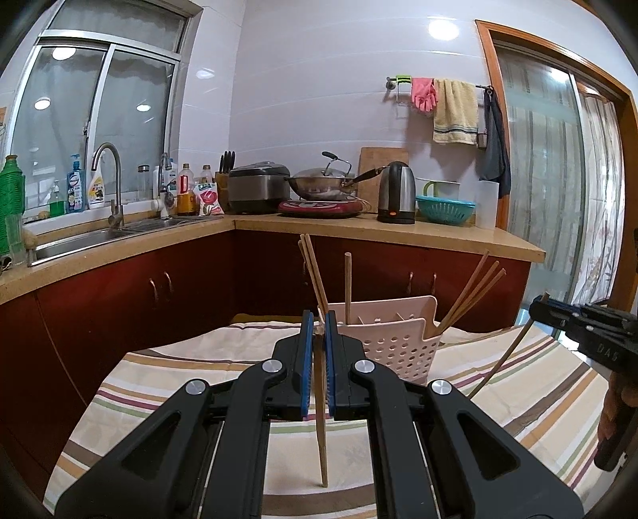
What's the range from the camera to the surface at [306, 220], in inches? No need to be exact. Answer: 35
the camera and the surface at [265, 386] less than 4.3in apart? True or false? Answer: true
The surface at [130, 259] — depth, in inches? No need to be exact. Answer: 21
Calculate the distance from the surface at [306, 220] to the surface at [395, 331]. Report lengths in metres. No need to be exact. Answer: 0.65
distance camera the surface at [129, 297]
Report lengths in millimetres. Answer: 523
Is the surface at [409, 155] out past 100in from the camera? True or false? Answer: false
